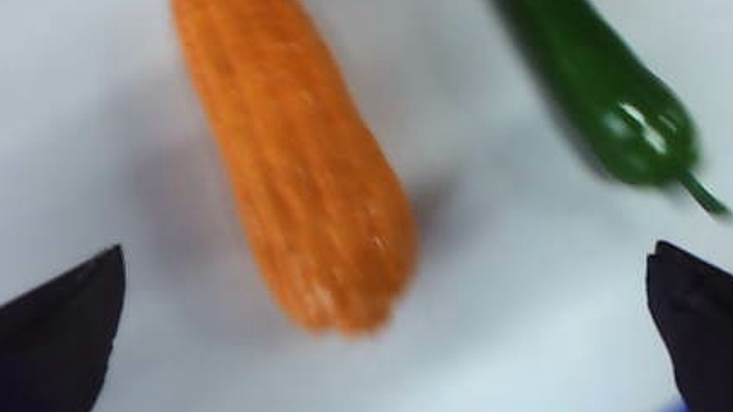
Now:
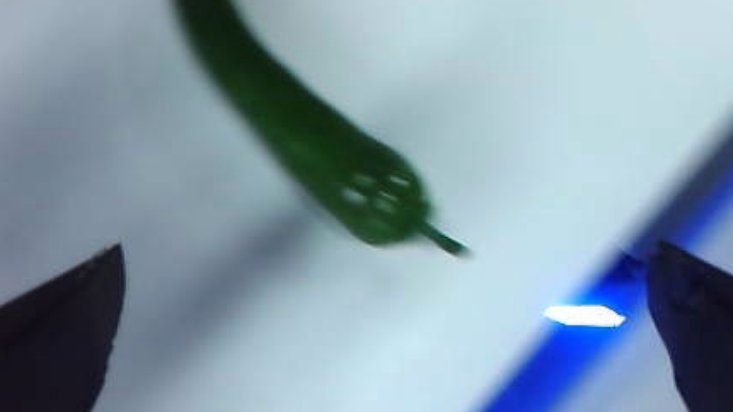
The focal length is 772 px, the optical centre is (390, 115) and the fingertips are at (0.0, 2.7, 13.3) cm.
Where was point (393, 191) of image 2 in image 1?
[660, 131]
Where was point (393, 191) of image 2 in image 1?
[660, 131]
